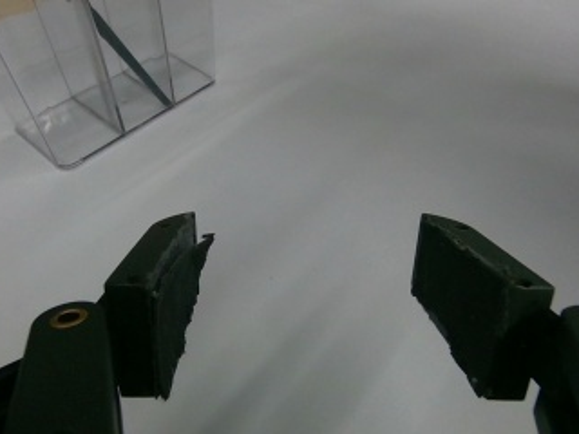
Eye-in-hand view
the surface at (359, 107) or the surface at (118, 29) farther away:
The surface at (359, 107).
more distant: the surface at (558, 384) or the surface at (446, 286):
The surface at (446, 286).
far object the surface at (60, 328) vs the surface at (203, 47):
The surface at (203, 47).
range the surface at (203, 47) to the surface at (328, 286):
18 centimetres.
depth to the surface at (328, 286):
20 centimetres.
distance between the surface at (359, 107) and the surface at (446, 286):
22 centimetres.
